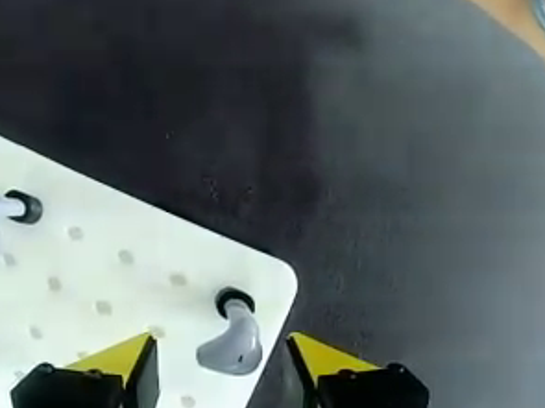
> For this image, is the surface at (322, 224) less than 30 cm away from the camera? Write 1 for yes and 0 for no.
1
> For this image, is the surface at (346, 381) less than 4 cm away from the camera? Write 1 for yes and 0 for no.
0
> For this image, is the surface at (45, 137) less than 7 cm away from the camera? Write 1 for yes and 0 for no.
0
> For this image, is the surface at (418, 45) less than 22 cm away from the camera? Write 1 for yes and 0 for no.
1
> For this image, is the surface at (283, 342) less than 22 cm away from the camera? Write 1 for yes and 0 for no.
1
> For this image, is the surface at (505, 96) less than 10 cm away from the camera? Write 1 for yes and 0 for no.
0
